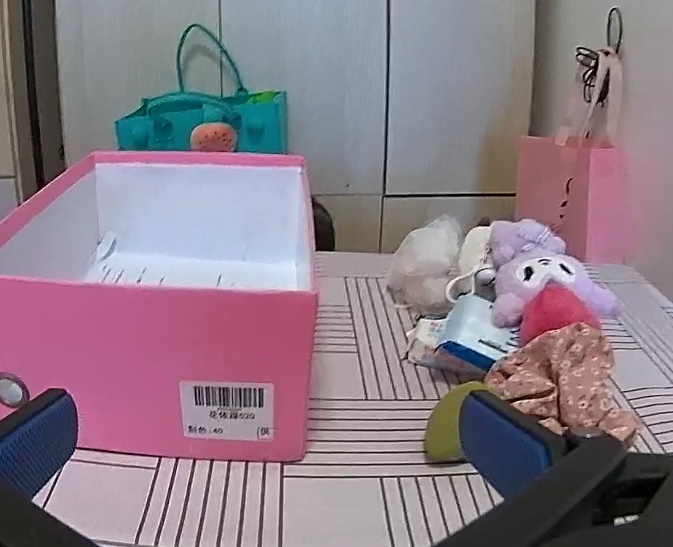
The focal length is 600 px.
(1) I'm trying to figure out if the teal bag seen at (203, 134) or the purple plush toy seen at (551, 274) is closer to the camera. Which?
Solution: The purple plush toy.
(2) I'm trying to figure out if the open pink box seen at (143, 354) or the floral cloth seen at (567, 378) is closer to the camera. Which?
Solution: The open pink box.
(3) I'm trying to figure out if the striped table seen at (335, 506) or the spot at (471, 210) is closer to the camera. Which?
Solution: The striped table seen at (335, 506).
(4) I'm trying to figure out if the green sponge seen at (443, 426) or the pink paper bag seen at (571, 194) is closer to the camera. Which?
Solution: The green sponge.
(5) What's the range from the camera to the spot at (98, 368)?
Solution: 0.296 m.
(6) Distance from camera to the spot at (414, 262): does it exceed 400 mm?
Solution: Yep.
